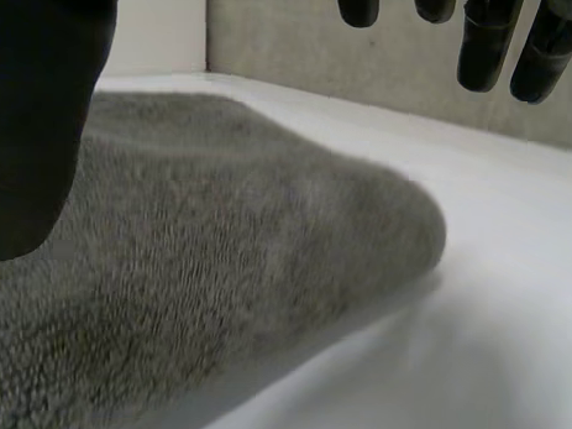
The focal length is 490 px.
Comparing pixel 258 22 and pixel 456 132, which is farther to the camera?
pixel 258 22

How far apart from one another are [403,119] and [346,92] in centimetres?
14.4

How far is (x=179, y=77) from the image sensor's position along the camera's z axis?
0.891 meters

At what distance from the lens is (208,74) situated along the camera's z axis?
3.150 feet

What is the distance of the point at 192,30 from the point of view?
0.939 meters

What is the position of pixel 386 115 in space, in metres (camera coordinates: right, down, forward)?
(0.151, -0.149, 0.730)

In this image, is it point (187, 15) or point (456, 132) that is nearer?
point (456, 132)

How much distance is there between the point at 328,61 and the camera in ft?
2.714

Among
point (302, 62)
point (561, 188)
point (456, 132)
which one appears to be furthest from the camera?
point (302, 62)

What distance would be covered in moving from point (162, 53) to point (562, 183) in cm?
70.7

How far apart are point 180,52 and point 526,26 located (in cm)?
60.0

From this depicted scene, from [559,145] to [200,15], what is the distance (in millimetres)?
675

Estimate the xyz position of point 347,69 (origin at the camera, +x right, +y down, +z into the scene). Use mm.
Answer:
(103, -238, 807)

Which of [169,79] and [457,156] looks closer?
[457,156]

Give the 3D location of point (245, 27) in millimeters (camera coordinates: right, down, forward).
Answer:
(-74, -345, 925)

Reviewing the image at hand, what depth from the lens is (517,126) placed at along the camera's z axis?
657mm

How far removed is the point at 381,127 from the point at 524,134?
20.6 centimetres

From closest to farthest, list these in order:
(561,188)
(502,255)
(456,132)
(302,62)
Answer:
1. (502,255)
2. (561,188)
3. (456,132)
4. (302,62)

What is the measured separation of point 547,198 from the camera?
1.381 feet

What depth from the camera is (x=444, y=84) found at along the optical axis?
70.9 centimetres

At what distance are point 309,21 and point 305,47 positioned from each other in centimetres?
4.2

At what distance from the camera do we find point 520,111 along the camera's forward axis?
2.130ft

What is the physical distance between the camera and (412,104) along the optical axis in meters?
0.750
